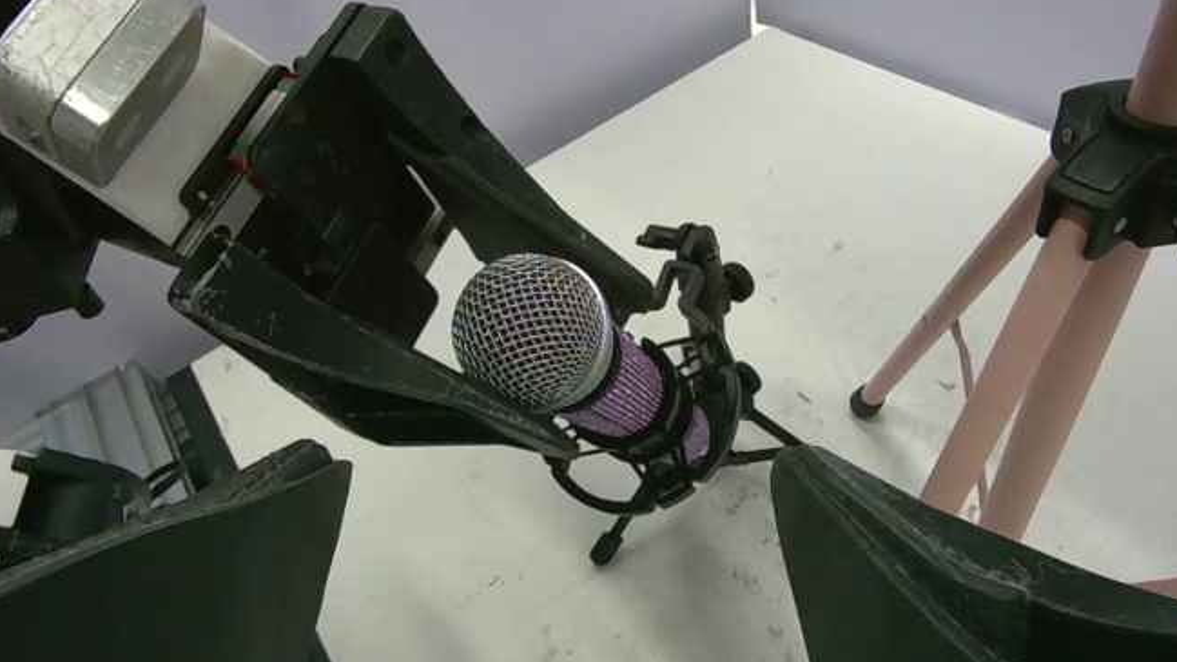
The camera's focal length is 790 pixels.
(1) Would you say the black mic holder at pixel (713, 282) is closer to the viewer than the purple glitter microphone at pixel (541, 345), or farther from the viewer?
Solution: farther
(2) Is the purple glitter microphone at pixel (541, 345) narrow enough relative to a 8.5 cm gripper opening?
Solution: yes
